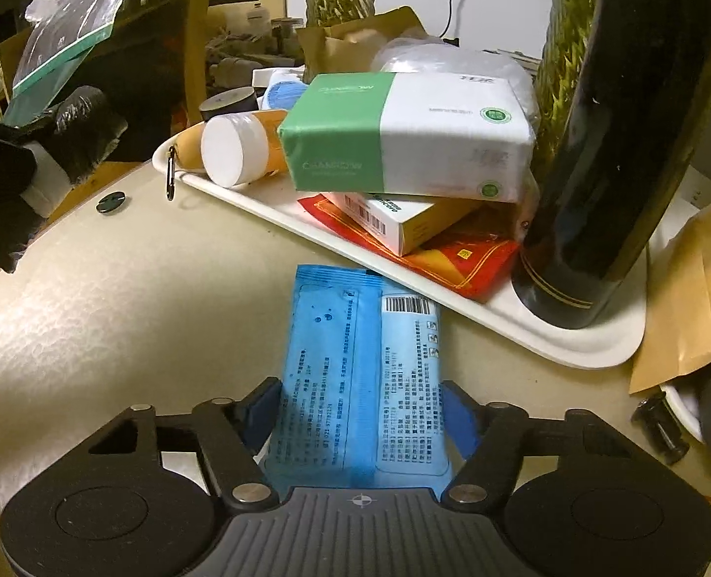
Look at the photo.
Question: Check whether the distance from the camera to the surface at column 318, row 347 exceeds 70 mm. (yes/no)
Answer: yes

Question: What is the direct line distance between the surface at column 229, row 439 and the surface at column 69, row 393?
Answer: 159 mm

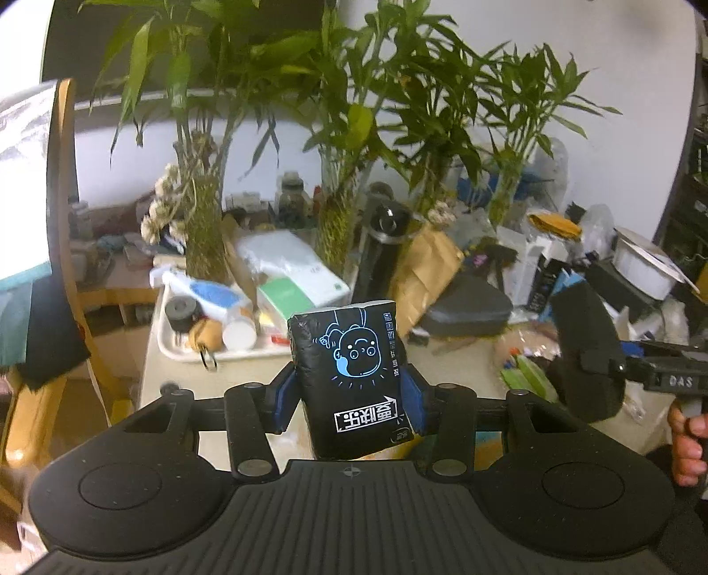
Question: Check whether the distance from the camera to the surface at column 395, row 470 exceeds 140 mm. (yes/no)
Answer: no

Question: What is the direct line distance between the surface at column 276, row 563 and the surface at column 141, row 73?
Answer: 496 mm

